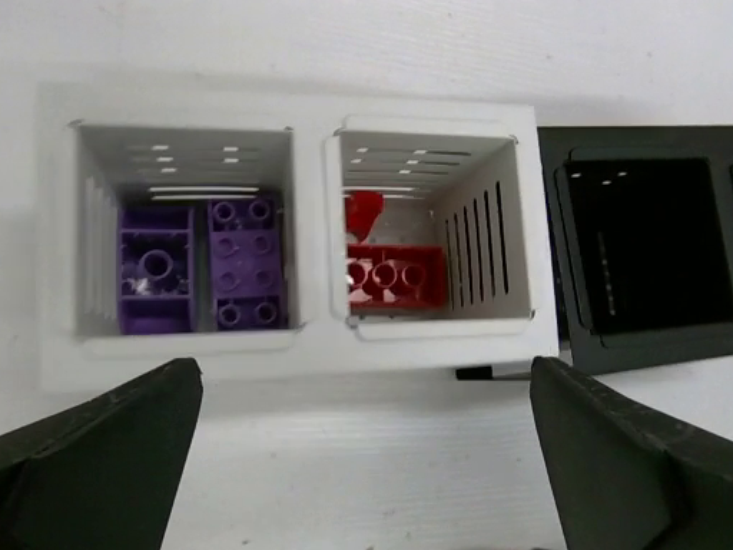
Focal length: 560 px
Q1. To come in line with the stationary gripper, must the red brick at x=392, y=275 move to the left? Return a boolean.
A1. True

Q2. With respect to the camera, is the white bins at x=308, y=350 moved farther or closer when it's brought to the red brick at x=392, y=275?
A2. Farther

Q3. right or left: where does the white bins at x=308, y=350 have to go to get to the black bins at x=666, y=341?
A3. Right

